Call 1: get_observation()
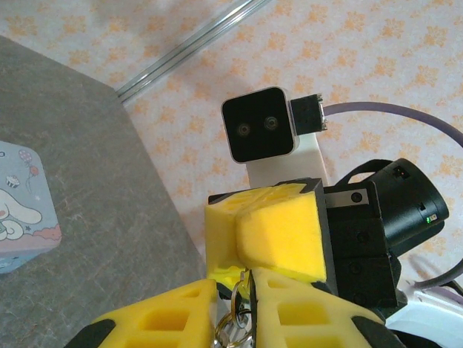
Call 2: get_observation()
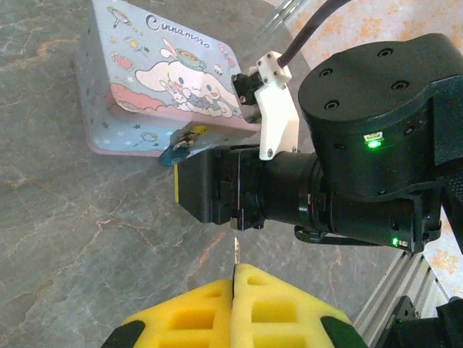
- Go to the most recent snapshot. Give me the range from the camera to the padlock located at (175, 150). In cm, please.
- 30.0 centimetres
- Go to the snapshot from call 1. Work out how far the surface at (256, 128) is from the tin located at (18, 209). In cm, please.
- 26.9 centimetres
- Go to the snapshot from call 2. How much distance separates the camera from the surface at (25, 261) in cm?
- 20.0 centimetres
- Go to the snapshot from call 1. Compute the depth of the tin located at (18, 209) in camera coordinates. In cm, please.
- 29.5 centimetres
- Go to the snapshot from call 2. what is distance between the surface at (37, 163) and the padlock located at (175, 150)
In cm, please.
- 12.1 centimetres
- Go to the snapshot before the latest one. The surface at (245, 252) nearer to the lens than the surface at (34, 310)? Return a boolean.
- true
